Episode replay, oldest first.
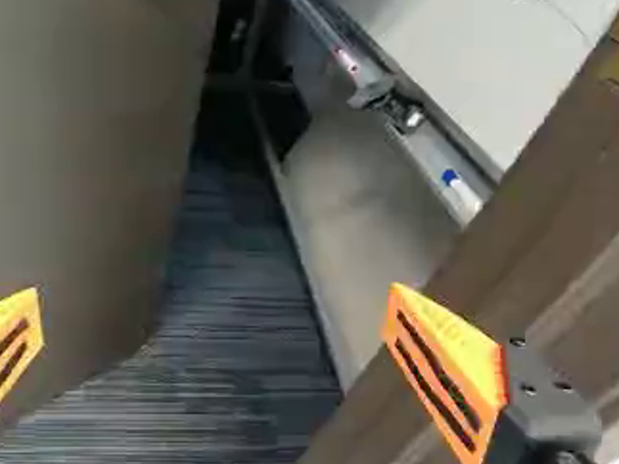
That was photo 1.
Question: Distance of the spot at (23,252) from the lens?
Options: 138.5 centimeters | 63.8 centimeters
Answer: 63.8 centimeters

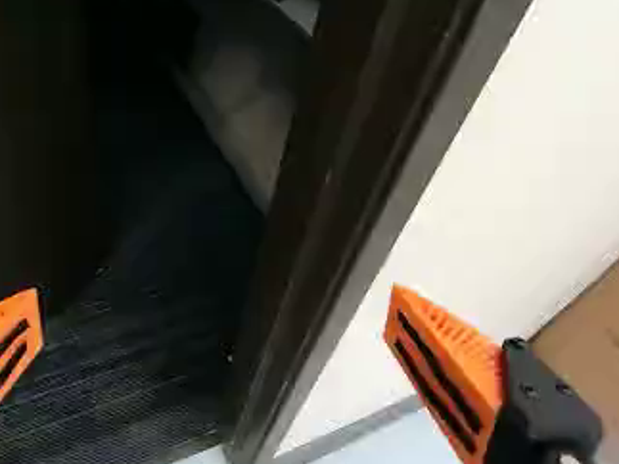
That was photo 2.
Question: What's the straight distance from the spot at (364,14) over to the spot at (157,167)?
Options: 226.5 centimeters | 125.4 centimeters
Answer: 125.4 centimeters

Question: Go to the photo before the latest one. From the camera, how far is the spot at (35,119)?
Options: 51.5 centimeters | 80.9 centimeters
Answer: 51.5 centimeters

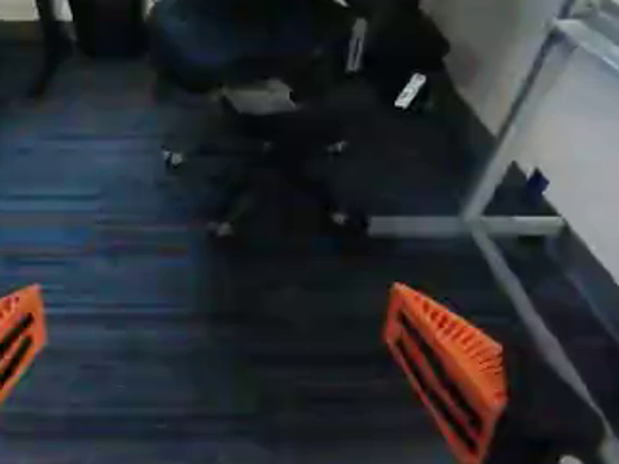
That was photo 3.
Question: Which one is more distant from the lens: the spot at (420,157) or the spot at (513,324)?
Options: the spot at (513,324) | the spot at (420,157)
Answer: the spot at (420,157)

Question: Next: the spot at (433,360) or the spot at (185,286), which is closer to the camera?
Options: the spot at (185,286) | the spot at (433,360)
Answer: the spot at (433,360)

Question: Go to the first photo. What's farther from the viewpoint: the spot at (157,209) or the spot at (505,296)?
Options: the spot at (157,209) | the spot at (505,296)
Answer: the spot at (157,209)

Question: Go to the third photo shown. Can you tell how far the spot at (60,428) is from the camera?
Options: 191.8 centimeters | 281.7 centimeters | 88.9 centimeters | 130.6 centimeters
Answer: 88.9 centimeters

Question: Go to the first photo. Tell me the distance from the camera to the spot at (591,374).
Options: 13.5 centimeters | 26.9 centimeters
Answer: 26.9 centimeters

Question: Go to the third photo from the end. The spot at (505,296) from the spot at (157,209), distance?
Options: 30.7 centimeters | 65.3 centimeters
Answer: 65.3 centimeters

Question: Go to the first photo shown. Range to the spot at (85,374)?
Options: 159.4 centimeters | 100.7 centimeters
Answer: 100.7 centimeters

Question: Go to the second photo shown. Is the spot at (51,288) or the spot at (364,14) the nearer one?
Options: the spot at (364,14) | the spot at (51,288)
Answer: the spot at (364,14)

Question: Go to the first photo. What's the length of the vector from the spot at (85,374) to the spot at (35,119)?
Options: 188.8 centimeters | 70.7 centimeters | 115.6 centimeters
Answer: 70.7 centimeters

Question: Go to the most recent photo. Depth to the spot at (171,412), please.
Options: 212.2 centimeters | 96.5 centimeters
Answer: 96.5 centimeters

